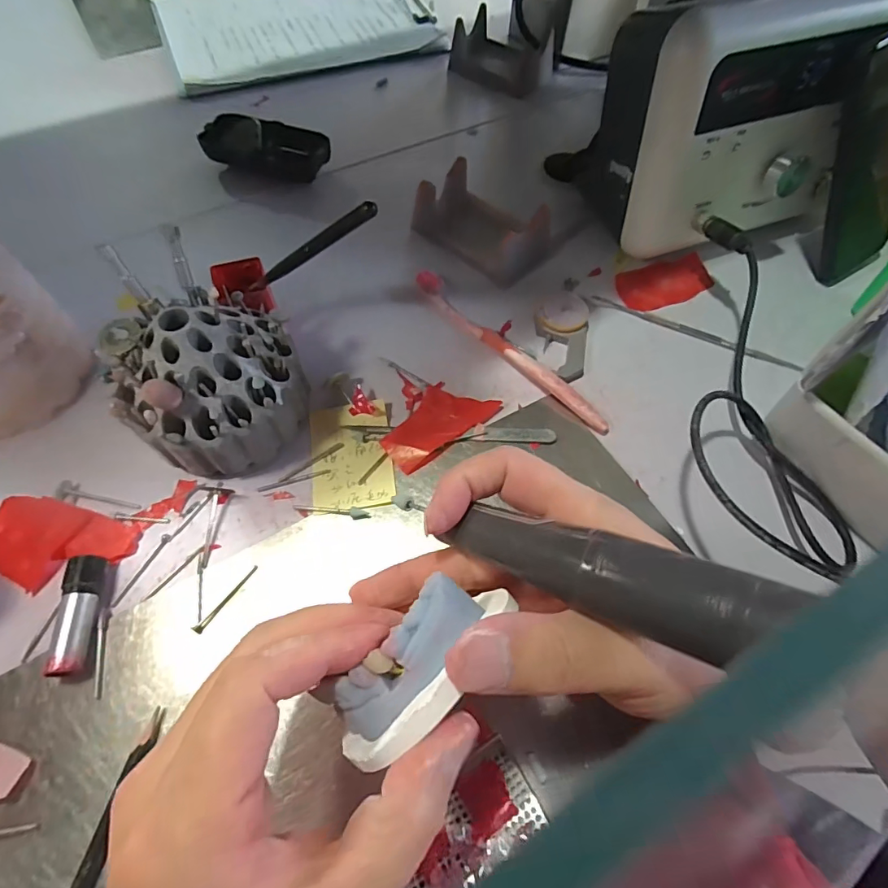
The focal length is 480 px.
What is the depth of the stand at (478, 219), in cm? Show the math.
Edge pixels: (421, 181), (543, 259)
True size across the view ~ 11.9 cm
Size in pixels = sqrt((543 - 421)**2 + (259 - 181)**2) = 145 px
Depth = focal length * true size / size in pixels = 480 * 11.9 / 145 = 39.4 cm
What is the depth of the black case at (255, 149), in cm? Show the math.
Edge pixels: (201, 131), (326, 164)
True size across the view ~ 11.8 cm
Size in pixels = sqrt((326 - 201)**2 + (164 - 131)**2) = 129 px
Depth = focal length * true size / size in pixels = 480 * 11.8 / 129 = 43.9 cm
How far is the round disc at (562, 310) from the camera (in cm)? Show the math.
Edge pixels: (535, 313), (589, 313)
True size across the view ~ 4.1 cm
Size in pixels = 589 - 535 = 54 px
Depth = focal length * true size / size in pixels = 480 * 4.1 / 54 = 36.4 cm
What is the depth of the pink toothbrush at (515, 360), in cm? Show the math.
Edge pixels: (416, 278), (606, 433)
True size across the view ~ 17.8 cm
Size in pixels = sqrt((606 - 416)**2 + (433 - 278)**2) = 245 px
Depth = focal length * true size / size in pixels = 480 * 17.8 / 245 = 34.9 cm
